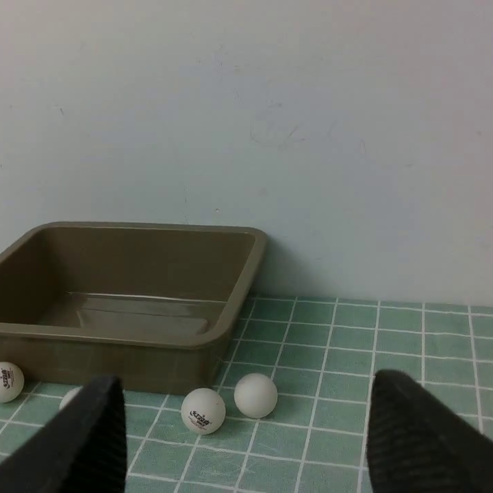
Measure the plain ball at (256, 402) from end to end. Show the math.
Physical span ≈ 4.0 cm
Edges: (256, 373), (256, 418)
Span in pixels = 418 - 373 = 45 px
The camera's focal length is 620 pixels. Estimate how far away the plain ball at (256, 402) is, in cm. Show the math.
Distance from the camera = focal length × physical span / span in pixels = 620 × 4.0 / 45 = 55.1 cm
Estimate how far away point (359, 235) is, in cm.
70.2
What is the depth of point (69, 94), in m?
0.703
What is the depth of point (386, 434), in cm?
10.5
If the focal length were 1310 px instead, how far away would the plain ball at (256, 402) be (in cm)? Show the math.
Distance from the camera = focal length × physical span / span in pixels = 1310 × 4.0 / 45 = 116.4 cm
